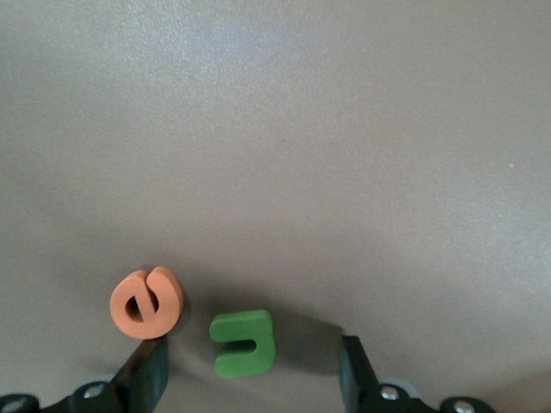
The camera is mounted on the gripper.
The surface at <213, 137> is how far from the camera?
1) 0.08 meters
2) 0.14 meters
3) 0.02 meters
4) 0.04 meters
2
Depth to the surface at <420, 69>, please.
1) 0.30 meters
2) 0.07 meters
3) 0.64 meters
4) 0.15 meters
4
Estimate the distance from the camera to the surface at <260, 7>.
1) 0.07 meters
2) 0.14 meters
2
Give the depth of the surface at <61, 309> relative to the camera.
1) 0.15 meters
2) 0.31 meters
1
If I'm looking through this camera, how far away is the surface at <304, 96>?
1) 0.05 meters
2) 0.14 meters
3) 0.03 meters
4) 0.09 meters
2
